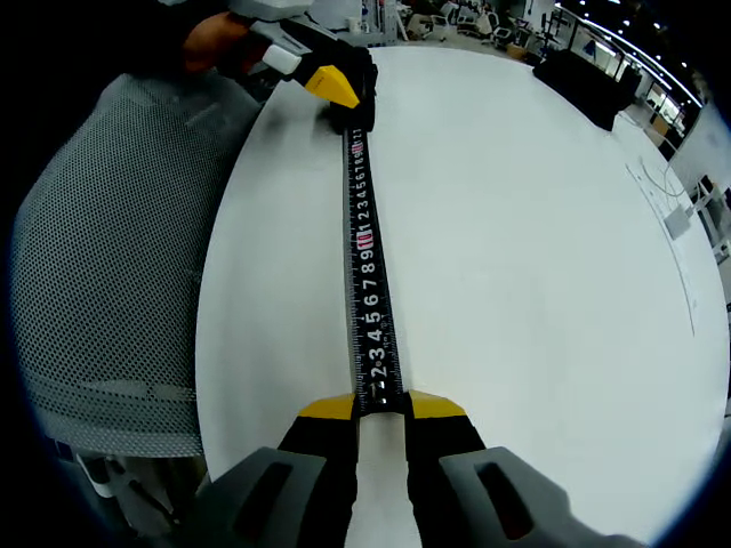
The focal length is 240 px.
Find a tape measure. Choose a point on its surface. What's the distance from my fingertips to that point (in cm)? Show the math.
Where the fingertips would meet: pixel (381, 391), depth: about 12.5 cm
Tape measure: pixel (374, 351), depth: about 12.7 cm
Ahead = object depth - fingertip depth = 12.7 - 12.5 = 0.2 cm
Right of the fingertips: about -0.4 cm
Down from the fingertips: about -2.4 cm
Distance = sqrt(ahead^2 + right^2 + down^2) = sqrt(0.2^2 + (-0.4)^2 + (-2.4)^2) = 2.4 cm
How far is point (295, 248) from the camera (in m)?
0.164
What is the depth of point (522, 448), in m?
0.102
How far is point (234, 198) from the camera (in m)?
0.193
